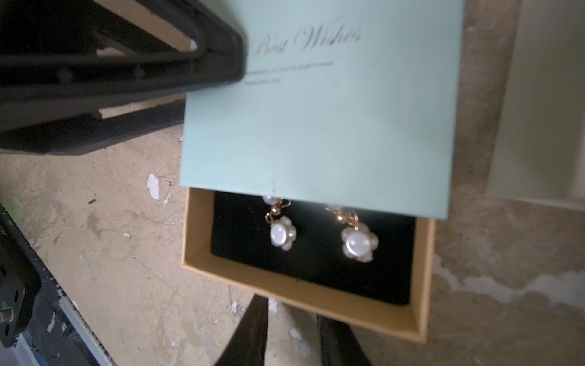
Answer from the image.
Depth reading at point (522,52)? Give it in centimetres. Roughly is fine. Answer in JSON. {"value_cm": 7}
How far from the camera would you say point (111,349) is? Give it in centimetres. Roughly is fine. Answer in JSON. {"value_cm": 15}
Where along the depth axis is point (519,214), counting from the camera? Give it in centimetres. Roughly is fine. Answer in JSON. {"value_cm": 7}
